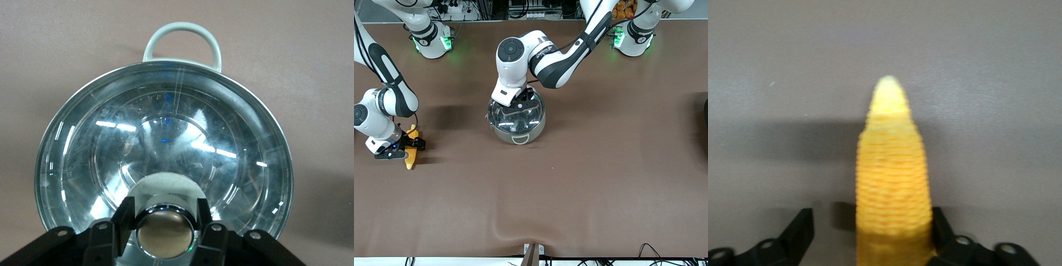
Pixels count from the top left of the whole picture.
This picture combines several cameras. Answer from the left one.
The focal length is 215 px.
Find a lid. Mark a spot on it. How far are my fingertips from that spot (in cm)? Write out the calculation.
Where the fingertips would meet: at (165, 216), depth ≈ 16.4 cm
Lid: at (166, 139), depth ≈ 23.0 cm
Forward = object depth − fingertip depth = 23.0 − 16.4 = 6.6 cm
Right of the fingertips ≈ -0.3 cm
Down from the fingertips ≈ -5.8 cm
Distance = √(forward² + right² + down²) = √(6.6² + (-0.3)² + (-5.8)²) = 8.8 cm
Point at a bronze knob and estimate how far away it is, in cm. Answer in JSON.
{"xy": [165, 233], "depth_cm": 15.0}
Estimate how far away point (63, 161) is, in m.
0.211
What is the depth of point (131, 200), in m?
0.152
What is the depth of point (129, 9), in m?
0.288
